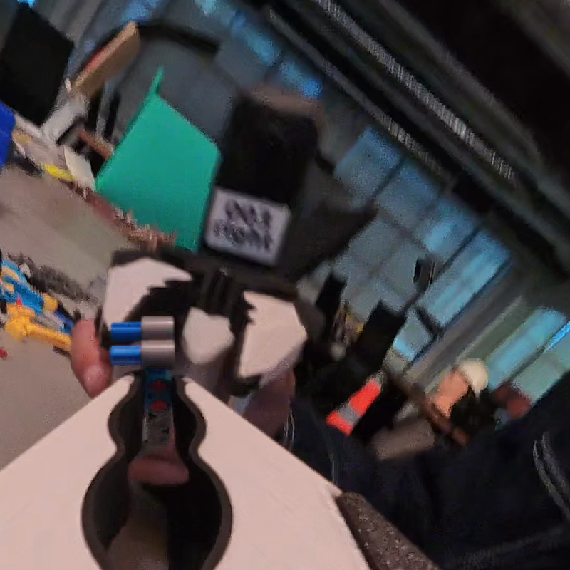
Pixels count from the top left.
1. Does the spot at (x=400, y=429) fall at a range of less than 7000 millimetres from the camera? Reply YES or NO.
YES
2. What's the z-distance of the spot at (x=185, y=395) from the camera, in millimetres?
120
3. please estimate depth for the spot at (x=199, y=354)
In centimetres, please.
24.9
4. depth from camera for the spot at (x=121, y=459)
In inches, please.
3.8
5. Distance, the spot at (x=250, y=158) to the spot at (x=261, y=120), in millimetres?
17
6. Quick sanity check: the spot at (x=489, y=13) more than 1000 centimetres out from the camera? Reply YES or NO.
NO
